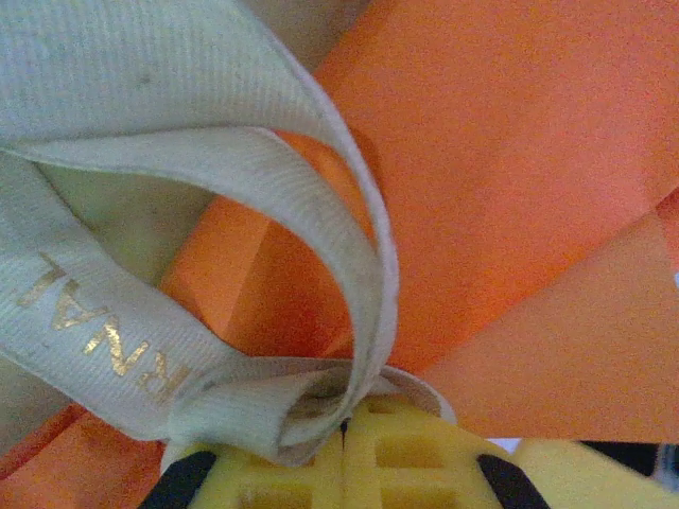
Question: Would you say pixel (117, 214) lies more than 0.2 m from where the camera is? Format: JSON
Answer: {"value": false}

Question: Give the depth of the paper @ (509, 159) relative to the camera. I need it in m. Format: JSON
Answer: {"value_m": 0.072}

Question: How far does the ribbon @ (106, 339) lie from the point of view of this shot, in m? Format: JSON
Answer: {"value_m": 0.075}

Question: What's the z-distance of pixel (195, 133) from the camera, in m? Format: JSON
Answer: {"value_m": 0.063}

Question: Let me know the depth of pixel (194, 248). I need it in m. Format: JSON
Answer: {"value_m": 0.080}

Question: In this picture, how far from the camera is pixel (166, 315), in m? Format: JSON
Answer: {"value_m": 0.079}

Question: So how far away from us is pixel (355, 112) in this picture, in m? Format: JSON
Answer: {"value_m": 0.066}

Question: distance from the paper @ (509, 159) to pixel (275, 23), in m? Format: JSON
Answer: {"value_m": 0.049}

